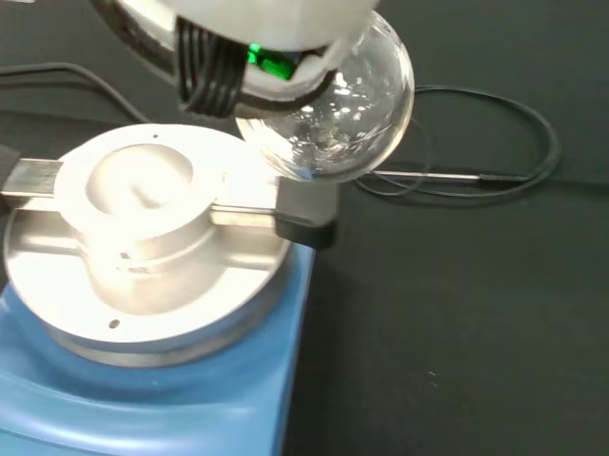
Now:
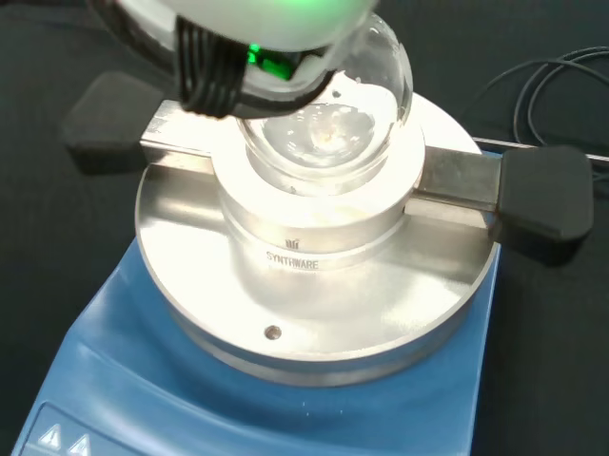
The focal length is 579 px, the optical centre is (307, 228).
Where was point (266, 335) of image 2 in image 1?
[110, 326]
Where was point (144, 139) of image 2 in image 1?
[4, 189]
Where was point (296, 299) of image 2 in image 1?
[135, 298]
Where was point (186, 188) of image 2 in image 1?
[45, 225]
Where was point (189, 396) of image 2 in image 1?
[60, 388]
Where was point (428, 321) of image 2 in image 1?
[236, 300]
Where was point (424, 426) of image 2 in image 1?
[247, 382]
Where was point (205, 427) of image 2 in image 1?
[72, 408]
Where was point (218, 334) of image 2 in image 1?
[72, 332]
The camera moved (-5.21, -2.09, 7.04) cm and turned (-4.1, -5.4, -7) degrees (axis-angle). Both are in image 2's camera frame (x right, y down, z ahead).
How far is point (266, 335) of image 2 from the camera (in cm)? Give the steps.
In image 1: (110, 326)
Lens distortion: small
With the camera's turn undone = (110, 326) rotated by (4.1, 5.4, 7) degrees = (163, 261)
Parallax in x = 163 − 266 = -103 px
Pixels from centre = 163 − 307 = -144 px
Depth = (focal length × move right − pixels from centre × move ahead) ÷ parallax = (579 × (-5.21) − (-144) × 7.04) ÷ (-103) = (-3016.59 − (-1013.76)) ÷ (-103) = -2002.83 ÷ (-103) = 19.4 cm
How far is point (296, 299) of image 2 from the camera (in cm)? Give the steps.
In image 1: (135, 298)
Lens distortion: small
With the camera's turn undone = (135, 298) rotated by (4.1, 5.4, 7) degrees = (189, 238)
Parallax in x = 189 − 296 = -107 px
Pixels from centre = 189 − 307 = -118 px
Depth = (focal length × move right − pixels from centre × move ahead) ÷ parallax = (579 × (-5.21) − (-118) × 7.04) ÷ (-107) = (-3016.59 − (-830.72)) ÷ (-107) = -2185.87 ÷ (-107) = 20.4 cm
